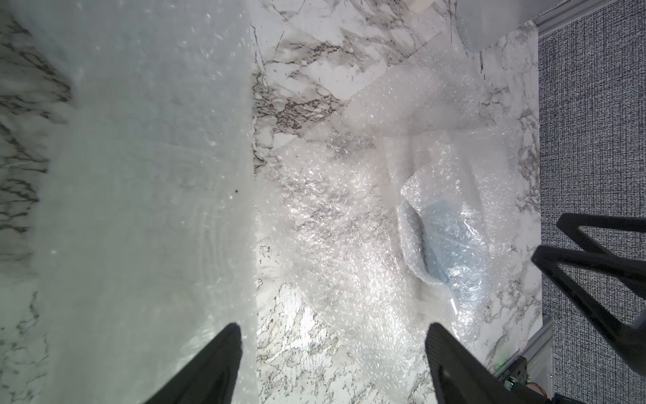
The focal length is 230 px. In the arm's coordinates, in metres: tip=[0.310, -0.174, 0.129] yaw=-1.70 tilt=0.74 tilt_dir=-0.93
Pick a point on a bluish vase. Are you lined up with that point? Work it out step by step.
Bluish vase: at (444, 241)
Where the gripper would land if lowered vertically: (254, 271)
Error right in the picture ~ 0.202 m
Error up in the picture ~ 0.015 m
Picture right, in the arm's axes = (cos(yaw), sin(yaw)) = (cos(-1.70), sin(-1.70)) = (-0.129, -0.992)
Picture up, in the arm's axes = (-sin(yaw), cos(yaw)) = (0.992, -0.129)
Move = error right * picture right + error up * picture up = 0.202 * (-0.129, -0.992) + 0.015 * (0.992, -0.129) = (-0.011, -0.202) m
Target = tip + move = (0.310, -0.174) + (-0.011, -0.202) = (0.299, -0.376) m
Distance to move = sqrt((-0.011)**2 + (-0.202)**2) = 0.202 m
Lined up (within 0.02 m)? 0.202 >= 0.02, so no
